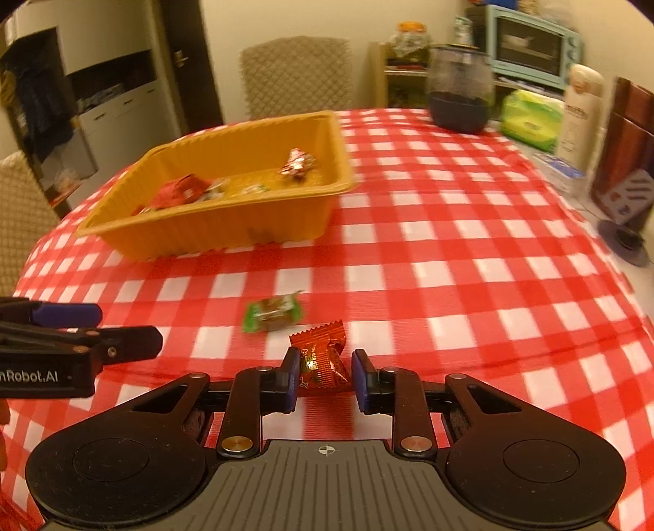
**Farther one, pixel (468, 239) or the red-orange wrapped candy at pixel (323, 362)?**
Pixel (468, 239).

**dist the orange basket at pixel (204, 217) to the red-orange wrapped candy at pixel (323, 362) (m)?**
0.17 m.

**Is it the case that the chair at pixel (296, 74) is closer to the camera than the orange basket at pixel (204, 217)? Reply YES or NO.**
NO.

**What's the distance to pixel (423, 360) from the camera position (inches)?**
7 in.

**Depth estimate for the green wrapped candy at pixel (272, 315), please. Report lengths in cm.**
20 cm.

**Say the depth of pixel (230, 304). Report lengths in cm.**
23 cm.

